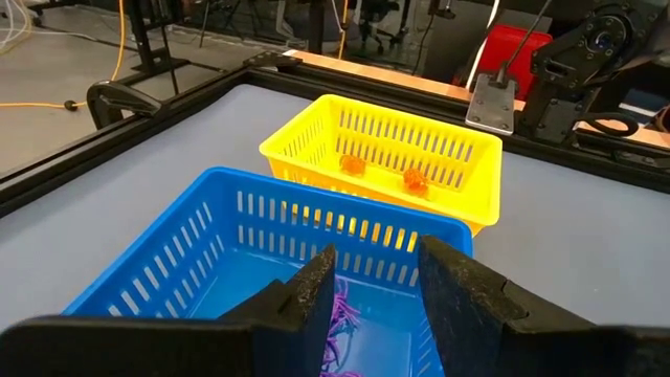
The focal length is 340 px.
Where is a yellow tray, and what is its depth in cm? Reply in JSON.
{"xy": [387, 157], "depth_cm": 30.3}
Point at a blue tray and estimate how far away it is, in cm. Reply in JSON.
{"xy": [200, 263], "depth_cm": 19.2}
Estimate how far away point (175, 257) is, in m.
0.172
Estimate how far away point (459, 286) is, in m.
0.075
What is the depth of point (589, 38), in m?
0.291
